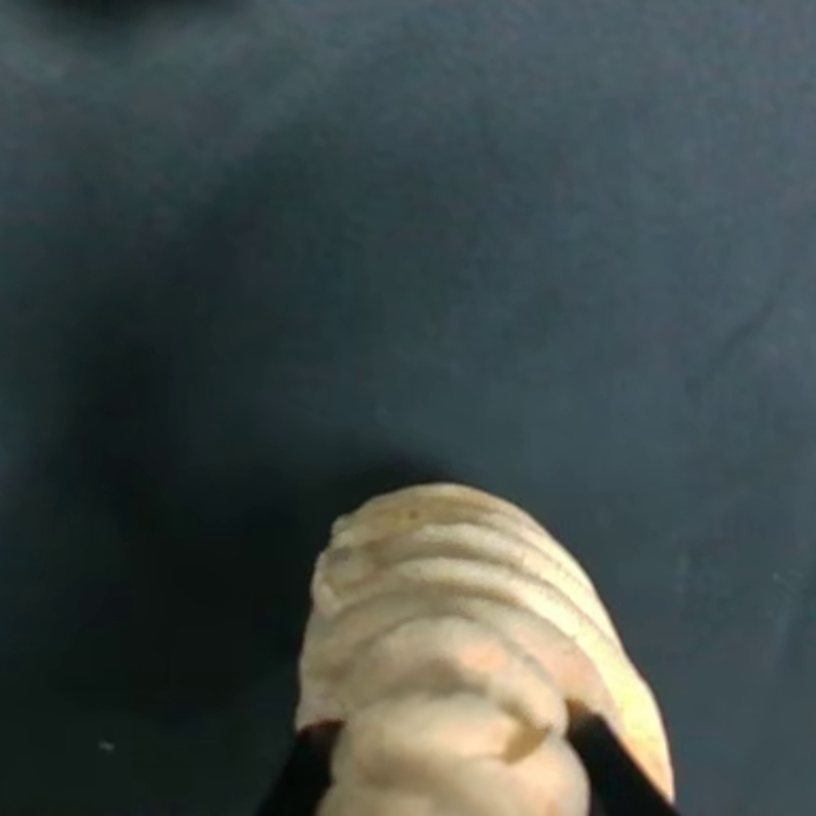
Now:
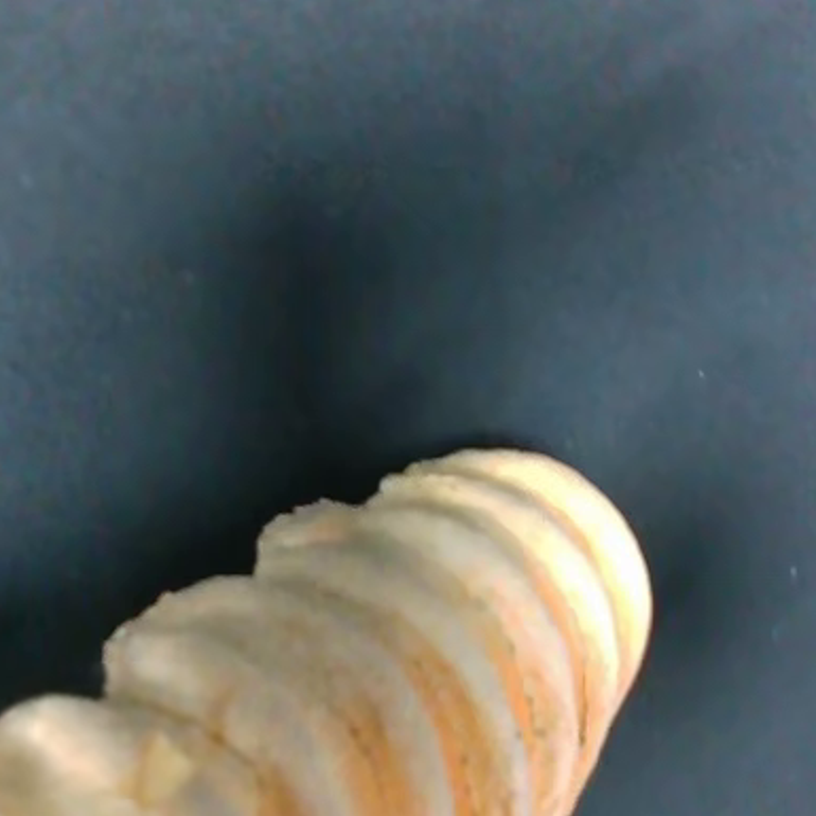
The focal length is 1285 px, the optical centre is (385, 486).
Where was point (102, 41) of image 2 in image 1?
out of view
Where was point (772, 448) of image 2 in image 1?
[466, 467]
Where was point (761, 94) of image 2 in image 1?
[385, 130]
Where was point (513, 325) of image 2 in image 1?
[168, 389]
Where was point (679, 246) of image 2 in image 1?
[329, 288]
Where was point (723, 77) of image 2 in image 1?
[342, 118]
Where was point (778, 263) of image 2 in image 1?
[436, 289]
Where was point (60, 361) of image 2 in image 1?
out of view
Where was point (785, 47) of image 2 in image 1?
[399, 82]
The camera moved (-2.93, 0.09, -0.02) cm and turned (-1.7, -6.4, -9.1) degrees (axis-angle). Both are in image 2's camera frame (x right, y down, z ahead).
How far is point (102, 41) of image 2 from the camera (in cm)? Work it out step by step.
In image 1: out of view, so can't triangulate
Depth by eye ≈ 16.9 cm
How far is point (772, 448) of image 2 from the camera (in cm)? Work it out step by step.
In image 1: (466, 467)
Lens distortion: small
Without the rotation = (466, 467) rotated by (1.7, 6.4, 9.1) degrees = (616, 453)
Shift in x = 616 - 772 = -156 px
Pixels from centre = 616 - 385 = 231 px
Depth = (focal length × move right - pixels from centre × move ahead) / shift = (1285 × (-2.93) - 231 × (-0.02)) / (-156) = (-3765.05 - (-4.62)) / (-156) = -3760.43 / (-156) = 24.1 cm
